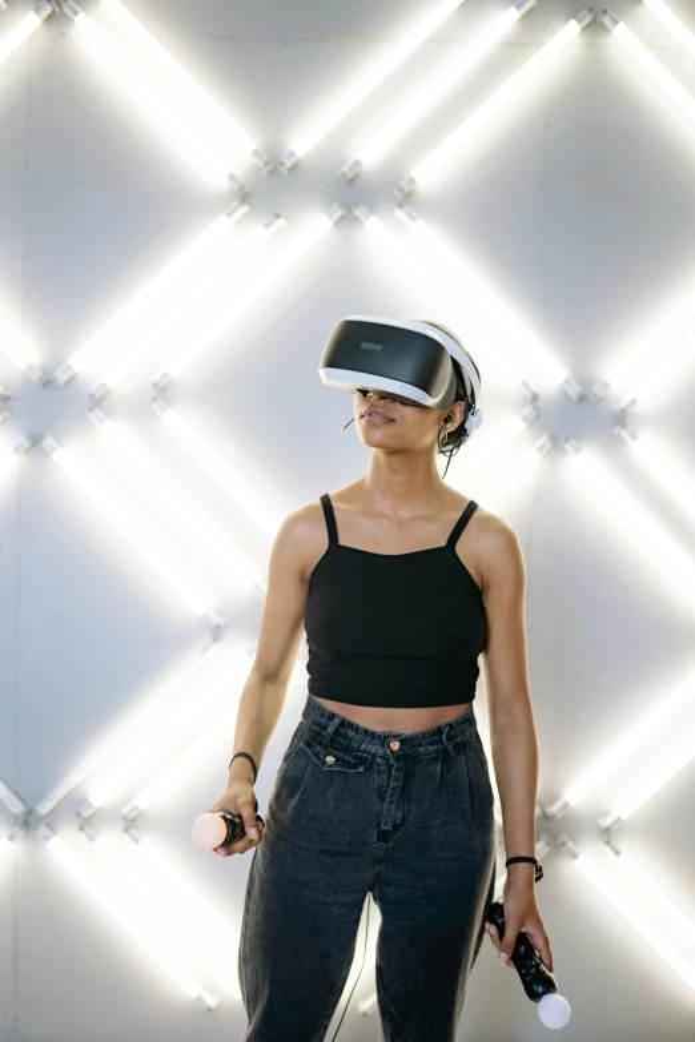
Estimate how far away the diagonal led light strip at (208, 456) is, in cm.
206.1
